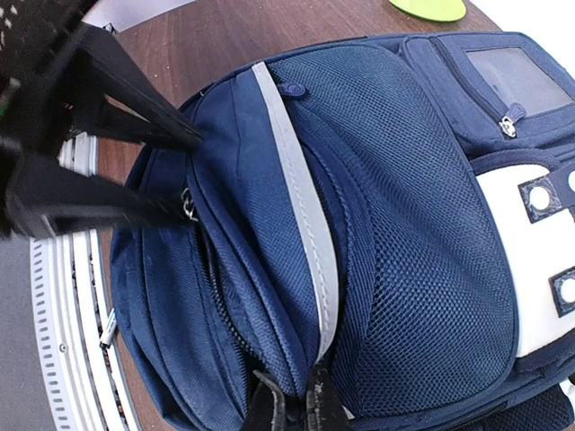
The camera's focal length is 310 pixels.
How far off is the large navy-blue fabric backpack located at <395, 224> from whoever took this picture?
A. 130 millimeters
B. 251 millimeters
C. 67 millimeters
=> A
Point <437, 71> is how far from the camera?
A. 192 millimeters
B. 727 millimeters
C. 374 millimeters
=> A
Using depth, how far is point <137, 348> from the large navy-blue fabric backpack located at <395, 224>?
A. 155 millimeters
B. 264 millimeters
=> A
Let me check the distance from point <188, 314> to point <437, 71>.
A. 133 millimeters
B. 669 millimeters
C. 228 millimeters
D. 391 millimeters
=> C
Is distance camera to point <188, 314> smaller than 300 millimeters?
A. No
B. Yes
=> B
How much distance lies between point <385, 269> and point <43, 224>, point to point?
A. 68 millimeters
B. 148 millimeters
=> B
